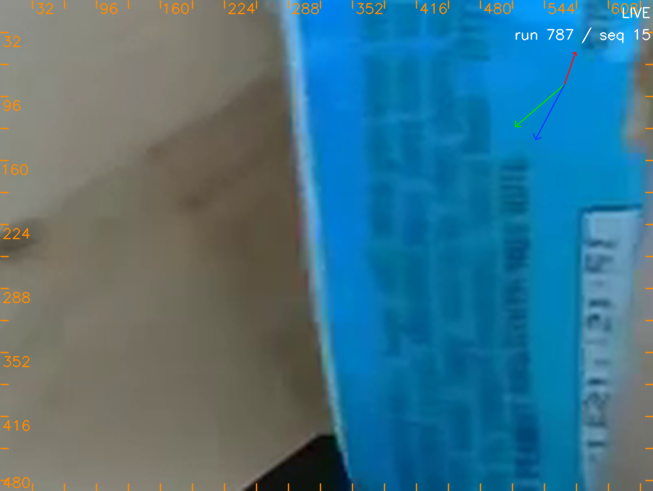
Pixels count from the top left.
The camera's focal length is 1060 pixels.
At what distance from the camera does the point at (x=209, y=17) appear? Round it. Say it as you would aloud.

four inches

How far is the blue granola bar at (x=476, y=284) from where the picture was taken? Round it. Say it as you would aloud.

three inches

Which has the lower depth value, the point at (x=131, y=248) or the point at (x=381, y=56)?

the point at (x=381, y=56)

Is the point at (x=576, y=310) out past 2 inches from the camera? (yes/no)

yes

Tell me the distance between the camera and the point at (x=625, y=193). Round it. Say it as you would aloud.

three inches

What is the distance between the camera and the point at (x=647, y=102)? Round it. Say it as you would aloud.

three inches

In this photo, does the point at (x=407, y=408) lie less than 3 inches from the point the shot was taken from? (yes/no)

no

